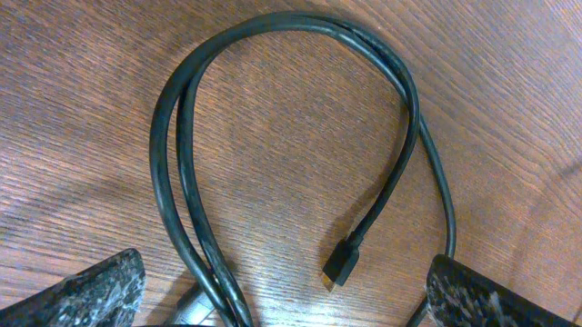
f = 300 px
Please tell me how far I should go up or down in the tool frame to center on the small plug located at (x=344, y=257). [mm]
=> down: 48mm
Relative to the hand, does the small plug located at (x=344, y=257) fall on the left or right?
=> right
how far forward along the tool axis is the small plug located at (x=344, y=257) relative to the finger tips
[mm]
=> roughly 55mm
